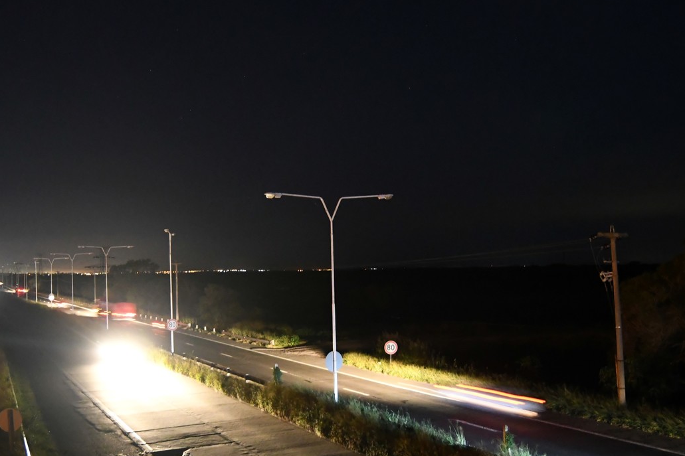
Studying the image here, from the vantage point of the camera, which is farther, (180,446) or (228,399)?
(228,399)

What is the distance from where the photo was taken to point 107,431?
19.9 meters

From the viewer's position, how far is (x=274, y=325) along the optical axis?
225ft

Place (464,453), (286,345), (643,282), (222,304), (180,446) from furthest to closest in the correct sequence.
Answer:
1. (222,304)
2. (286,345)
3. (643,282)
4. (180,446)
5. (464,453)

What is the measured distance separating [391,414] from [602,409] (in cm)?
759

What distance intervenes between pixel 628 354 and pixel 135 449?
23703 millimetres

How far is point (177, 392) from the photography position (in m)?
26.5

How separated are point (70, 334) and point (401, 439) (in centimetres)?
4633

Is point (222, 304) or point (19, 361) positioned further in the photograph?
point (222, 304)

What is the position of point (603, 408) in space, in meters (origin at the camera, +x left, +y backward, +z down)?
(-9.06, -23.36, 6.30)

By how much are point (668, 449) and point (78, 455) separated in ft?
51.6

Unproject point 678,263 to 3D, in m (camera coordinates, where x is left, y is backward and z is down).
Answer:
(-15.29, -30.87, 1.64)

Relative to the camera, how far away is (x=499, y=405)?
25.5 meters

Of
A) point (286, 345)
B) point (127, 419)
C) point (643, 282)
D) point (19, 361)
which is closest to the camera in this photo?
point (127, 419)

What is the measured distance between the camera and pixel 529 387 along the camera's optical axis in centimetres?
2837

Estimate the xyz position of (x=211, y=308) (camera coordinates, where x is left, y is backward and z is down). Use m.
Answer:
(14.79, -75.93, 9.24)

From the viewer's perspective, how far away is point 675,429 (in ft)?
66.5

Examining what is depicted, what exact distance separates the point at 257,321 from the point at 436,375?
37.3 meters

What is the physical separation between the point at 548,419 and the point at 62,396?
1849 cm

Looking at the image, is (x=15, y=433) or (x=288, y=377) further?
(x=288, y=377)

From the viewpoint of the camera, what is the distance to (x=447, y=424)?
855 inches

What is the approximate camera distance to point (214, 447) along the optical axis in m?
17.5

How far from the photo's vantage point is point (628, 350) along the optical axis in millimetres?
31890
